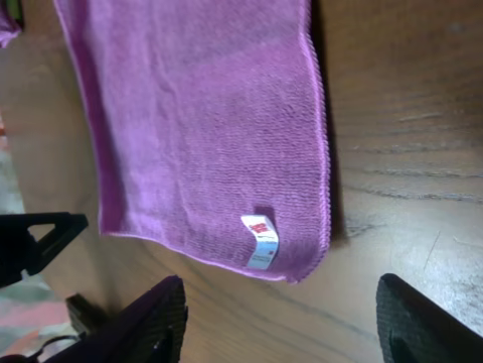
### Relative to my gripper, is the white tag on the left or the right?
Left.

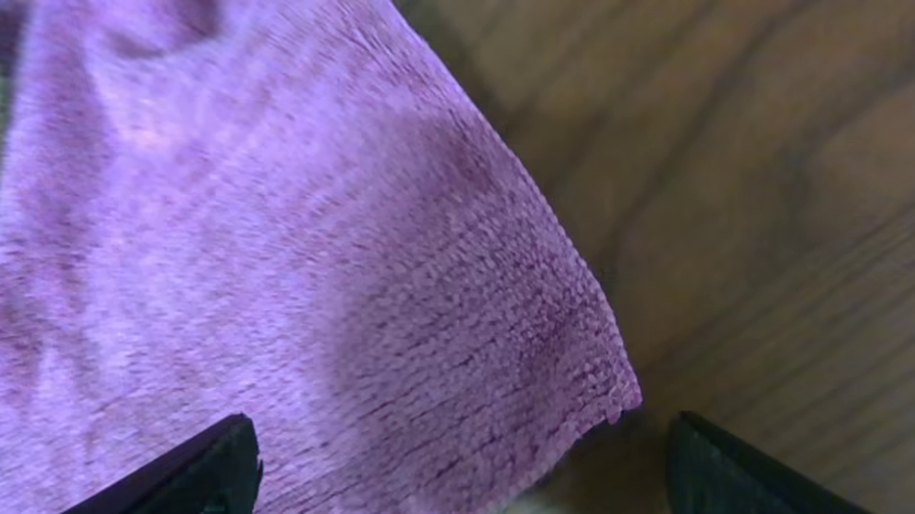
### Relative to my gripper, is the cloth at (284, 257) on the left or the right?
Left.

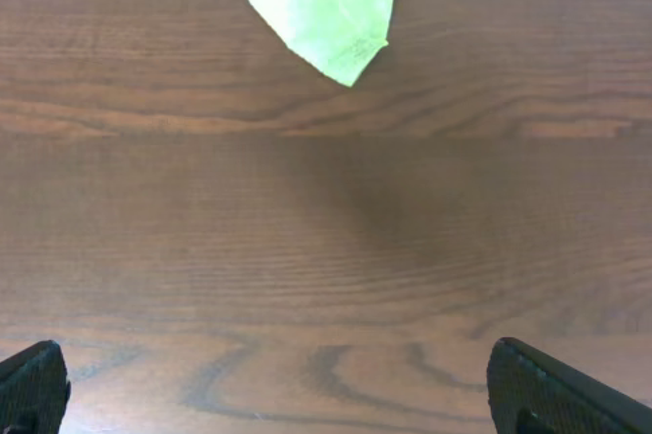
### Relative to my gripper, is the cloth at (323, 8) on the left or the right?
Right.

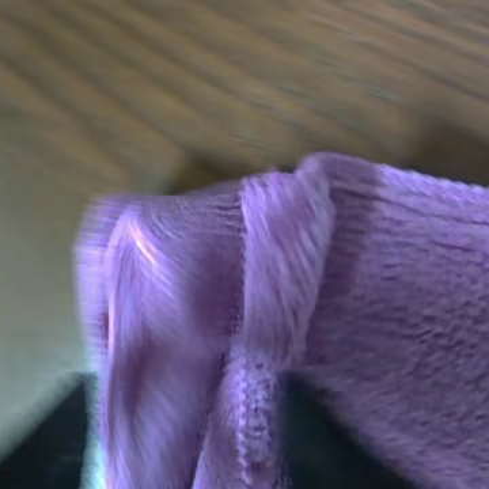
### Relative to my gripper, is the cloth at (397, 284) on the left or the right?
Right.

